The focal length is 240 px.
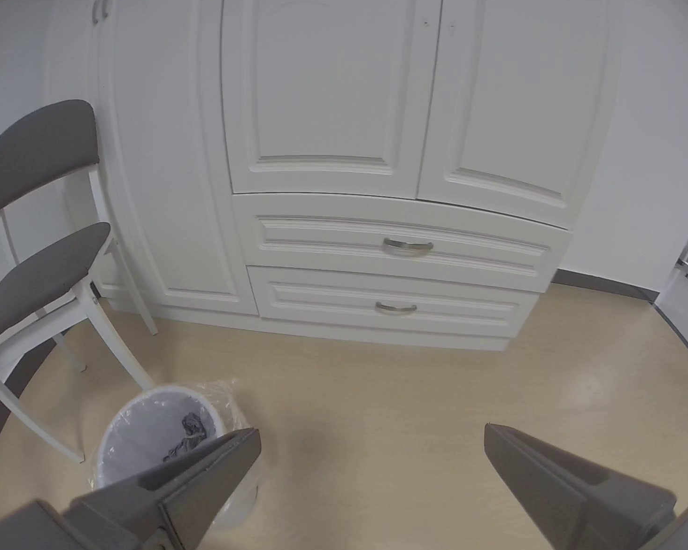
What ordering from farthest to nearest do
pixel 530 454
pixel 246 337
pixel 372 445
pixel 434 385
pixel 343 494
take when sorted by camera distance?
pixel 246 337 → pixel 434 385 → pixel 372 445 → pixel 343 494 → pixel 530 454

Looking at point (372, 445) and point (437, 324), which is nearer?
point (372, 445)

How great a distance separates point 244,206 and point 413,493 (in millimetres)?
720

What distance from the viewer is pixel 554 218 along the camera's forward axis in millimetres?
437

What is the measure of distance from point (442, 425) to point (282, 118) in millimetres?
761

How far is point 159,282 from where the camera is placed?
70.4cm

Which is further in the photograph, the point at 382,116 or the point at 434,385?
the point at 434,385

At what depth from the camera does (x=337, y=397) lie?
1.892 ft

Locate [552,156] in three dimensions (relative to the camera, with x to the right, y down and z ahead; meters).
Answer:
(0.413, -0.260, 0.375)

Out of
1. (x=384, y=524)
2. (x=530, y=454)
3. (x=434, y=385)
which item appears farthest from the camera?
(x=434, y=385)

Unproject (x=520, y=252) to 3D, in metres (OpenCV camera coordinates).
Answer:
(0.412, -0.064, 0.492)

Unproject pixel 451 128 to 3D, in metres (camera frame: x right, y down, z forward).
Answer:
(0.192, -0.279, 0.401)

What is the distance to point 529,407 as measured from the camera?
0.510 m

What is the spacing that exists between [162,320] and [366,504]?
921 mm

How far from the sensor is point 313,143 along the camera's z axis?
453 millimetres

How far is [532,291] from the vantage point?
1.770 ft

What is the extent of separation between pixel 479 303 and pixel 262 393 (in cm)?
62.8

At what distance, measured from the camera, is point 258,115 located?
432 millimetres

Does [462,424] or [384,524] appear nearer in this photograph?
[384,524]

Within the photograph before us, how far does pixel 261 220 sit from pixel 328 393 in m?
0.456

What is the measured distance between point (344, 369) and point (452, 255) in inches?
16.40

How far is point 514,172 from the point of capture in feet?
1.357

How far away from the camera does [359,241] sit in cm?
54.0
